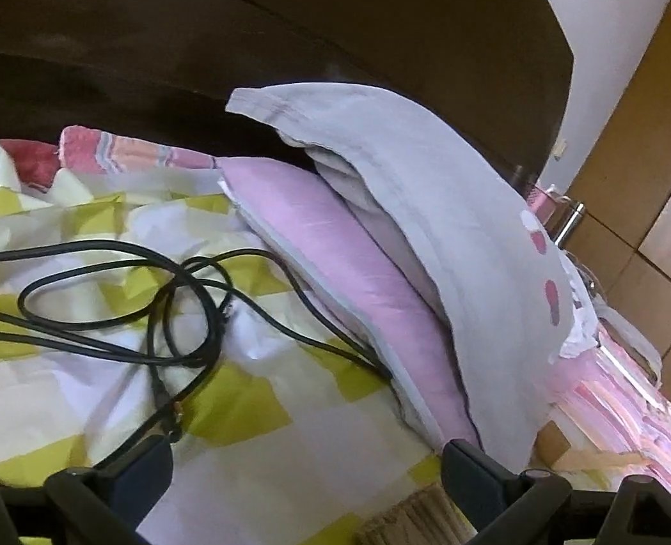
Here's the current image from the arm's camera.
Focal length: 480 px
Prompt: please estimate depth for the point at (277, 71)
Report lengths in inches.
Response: 20.3 in

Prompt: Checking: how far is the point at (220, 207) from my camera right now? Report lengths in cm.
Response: 39.9 cm

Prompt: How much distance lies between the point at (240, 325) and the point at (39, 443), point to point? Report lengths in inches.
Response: 6.2 in

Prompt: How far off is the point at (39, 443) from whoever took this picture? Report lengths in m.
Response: 0.159 m

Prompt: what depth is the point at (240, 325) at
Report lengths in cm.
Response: 30.2 cm

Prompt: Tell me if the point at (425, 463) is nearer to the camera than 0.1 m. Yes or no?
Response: no

